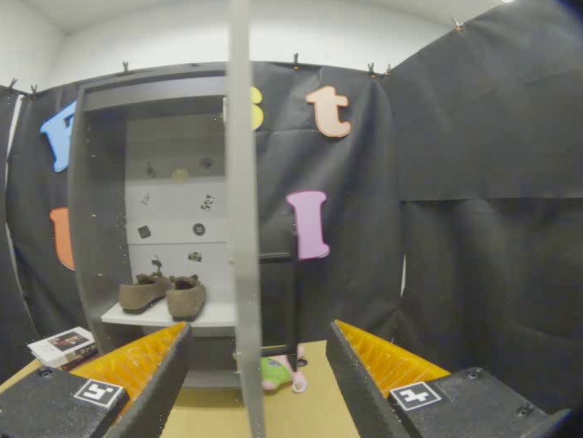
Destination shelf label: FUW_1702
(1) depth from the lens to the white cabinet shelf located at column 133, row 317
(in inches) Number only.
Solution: 20.6
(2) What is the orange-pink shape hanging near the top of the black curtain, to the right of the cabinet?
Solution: It is a large letter t.
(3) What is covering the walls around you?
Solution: The walls are covered with black sheets held up by clips.
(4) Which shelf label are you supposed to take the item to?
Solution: The item should go to the shelf labelled FUW_1702.
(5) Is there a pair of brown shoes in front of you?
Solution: Yes, there is.
